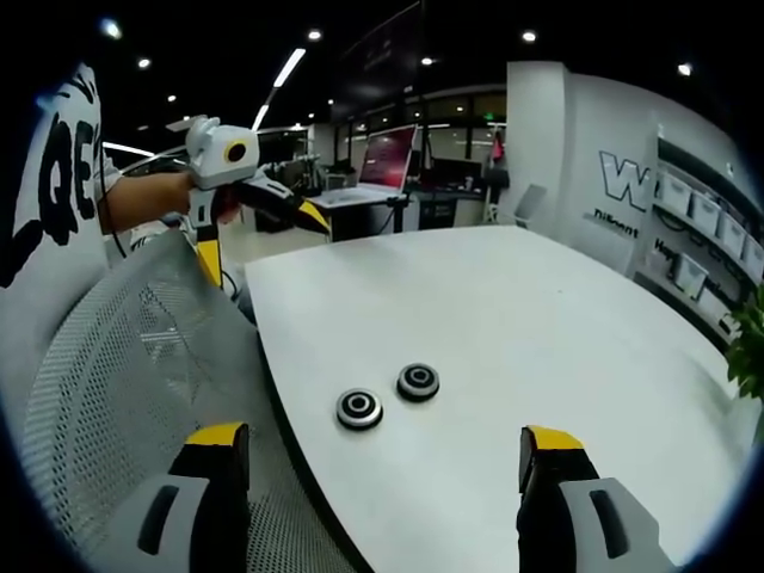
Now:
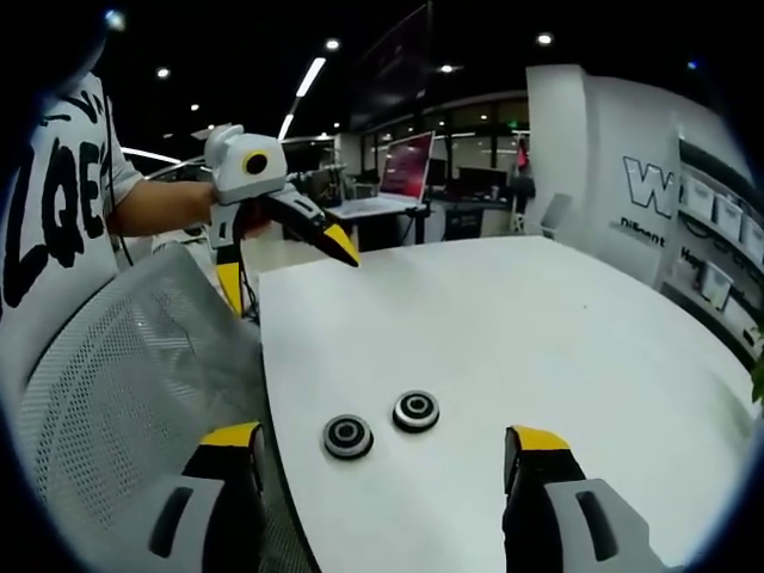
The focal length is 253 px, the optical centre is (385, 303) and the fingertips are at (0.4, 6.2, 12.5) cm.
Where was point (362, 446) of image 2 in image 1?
[374, 416]
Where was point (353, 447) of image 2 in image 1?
[366, 417]
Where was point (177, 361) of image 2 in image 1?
[174, 349]
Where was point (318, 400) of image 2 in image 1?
[323, 377]
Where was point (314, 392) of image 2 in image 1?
[319, 369]
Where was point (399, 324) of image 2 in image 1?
[389, 306]
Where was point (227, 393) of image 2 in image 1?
[221, 381]
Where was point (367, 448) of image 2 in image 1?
[378, 418]
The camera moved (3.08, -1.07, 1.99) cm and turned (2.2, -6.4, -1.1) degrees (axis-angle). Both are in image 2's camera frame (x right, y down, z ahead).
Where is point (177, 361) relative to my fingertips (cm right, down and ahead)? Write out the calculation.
Match in image 1: (174, 349)
Lens distortion: too large to triangulate
Depth by eye: about 16.7 cm
Right of the camera: about -18.7 cm
Down from the camera: about 5.2 cm
From the fingertips = (right, down, depth) - fingertips = (-18.7, 5.2, 16.7) - (0.4, 6.2, 12.5) = (-19.1, -1.0, 4.2) cm
Between the fingers? no
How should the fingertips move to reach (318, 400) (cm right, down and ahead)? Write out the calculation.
Match in image 1: (323, 377)
Lens distortion: too large to triangulate
Depth by eye: about 24.4 cm
Right of the camera: about -7.0 cm
Down from the camera: about 10.2 cm
From the fingertips = (right, down, depth) - fingertips = (-7.0, 10.2, 24.4) - (0.4, 6.2, 12.5) = (-7.4, 4.0, 11.9) cm
Between the fingers? no
